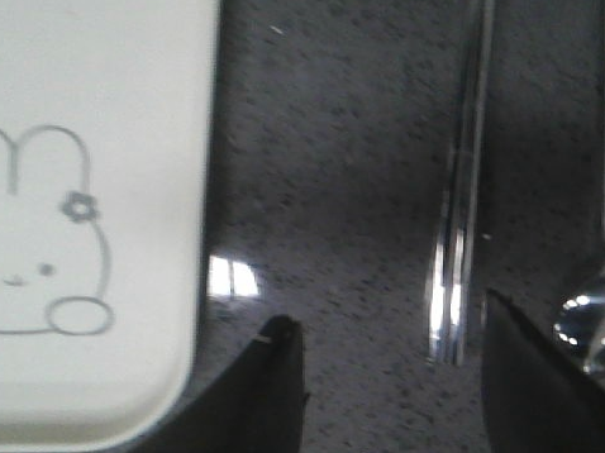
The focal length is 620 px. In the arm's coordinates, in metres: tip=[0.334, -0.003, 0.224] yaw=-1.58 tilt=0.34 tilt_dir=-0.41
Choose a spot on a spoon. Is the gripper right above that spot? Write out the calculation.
Spoon: at (600, 323)
Going straight down, the gripper lands at: (355, 263)
Offset right in the picture ~ 0.095 m
Offset up in the picture ~ -0.028 m
Picture right, in the arm's axes = (cos(yaw), sin(yaw)) = (cos(-1.58), sin(-1.58)) = (-0.009, -1.000)
Picture up, in the arm's axes = (-sin(yaw), cos(yaw)) = (1.000, -0.009)
Move = offset right * picture right + offset up * picture up = 0.095 * (-0.009, -1.000) + (-0.028) * (1.000, -0.009) = (-0.029, -0.095) m
Goal = tip + move = (0.334, -0.003) + (-0.029, -0.095) = (0.305, -0.098) m
Distance to move = sqrt((-0.029)**2 + (-0.095)**2) = 0.099 m
Lined up (within 0.02 m)? 0.099 >= 0.02, so no
